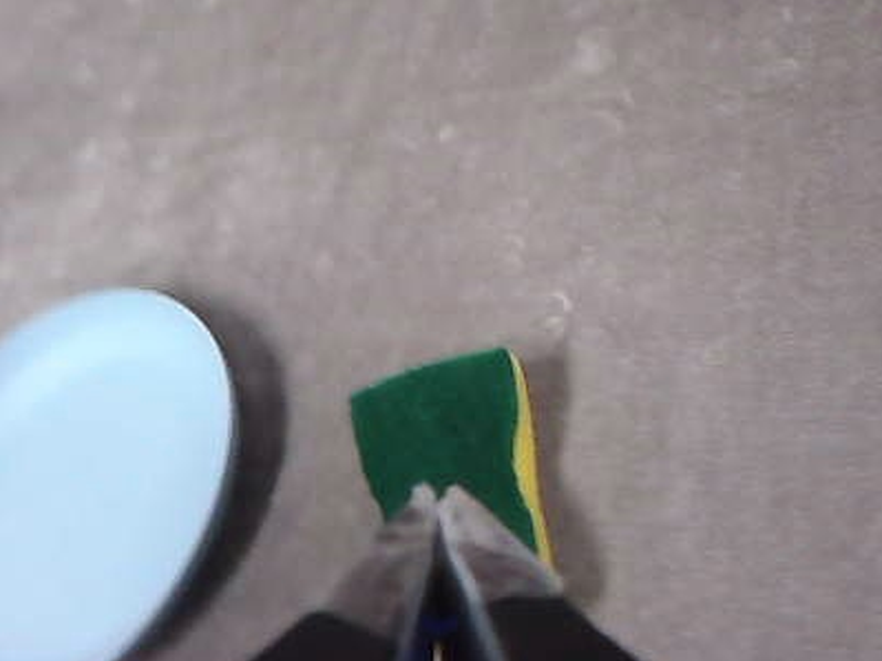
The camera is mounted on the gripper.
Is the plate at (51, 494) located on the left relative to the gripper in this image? yes
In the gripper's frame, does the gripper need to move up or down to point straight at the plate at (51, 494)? down
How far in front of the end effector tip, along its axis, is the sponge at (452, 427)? 0.207 metres
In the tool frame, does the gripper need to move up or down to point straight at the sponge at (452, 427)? down
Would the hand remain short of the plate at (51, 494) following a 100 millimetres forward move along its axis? yes
